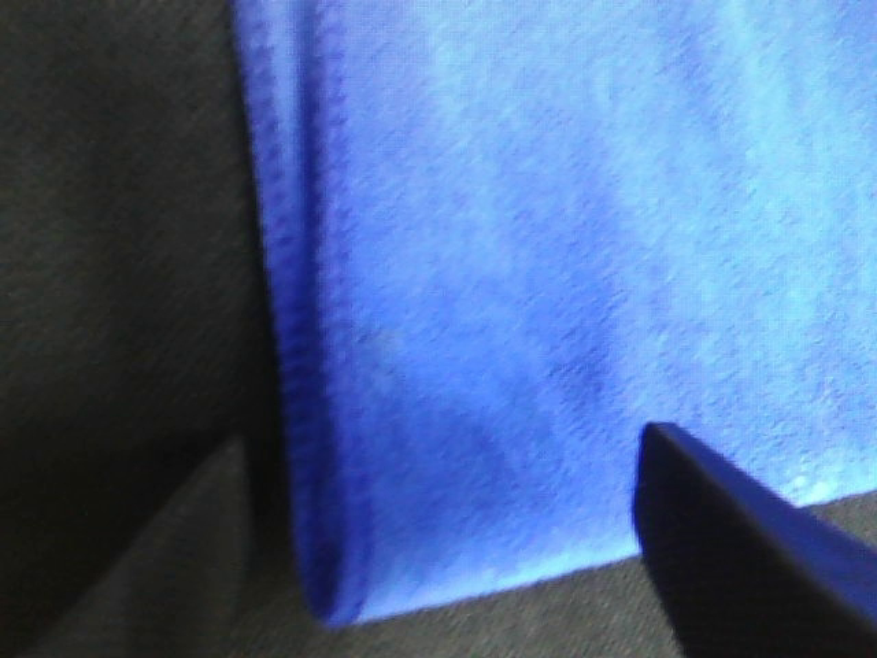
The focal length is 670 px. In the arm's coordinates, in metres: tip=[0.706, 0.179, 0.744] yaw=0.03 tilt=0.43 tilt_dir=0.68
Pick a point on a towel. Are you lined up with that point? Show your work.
Towel: pixel (562, 225)
Spot straight below the gripper: (421, 462)
Offset right in the picture ≈ 0.033 m
Offset up in the picture ≈ 0.045 m
Picture right, in the arm's axes = (cos(yaw), sin(yaw)) = (cos(0.03), sin(0.03)) = (1.000, 0.030)
Picture up, in the arm's axes = (-sin(yaw), cos(yaw)) = (-0.030, 1.000)
Move = offset right * picture right + offset up * picture up = 0.033 * (1.000, 0.030) + 0.045 * (-0.030, 1.000) = (0.032, 0.046) m
New position = tip + move = (0.706, 0.179) + (0.032, 0.046) = (0.738, 0.225) m
Length of the move = sqrt(0.032^2 + 0.046^2) = 0.056 m
Lined up (within 0.02 m)? 0.056 >= 0.02, so no
